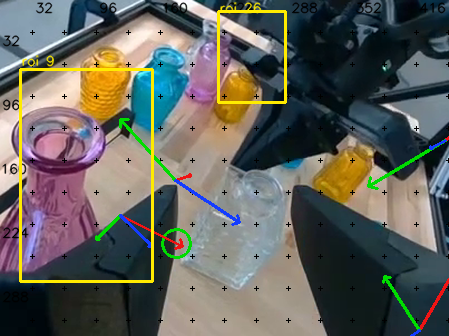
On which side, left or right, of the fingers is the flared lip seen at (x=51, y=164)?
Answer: To line up with the flared lip seen at (x=51, y=164), the gripper must shift left.
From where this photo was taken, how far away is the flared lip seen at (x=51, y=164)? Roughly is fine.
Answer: The flared lip seen at (x=51, y=164) is at a depth of 13 cm.
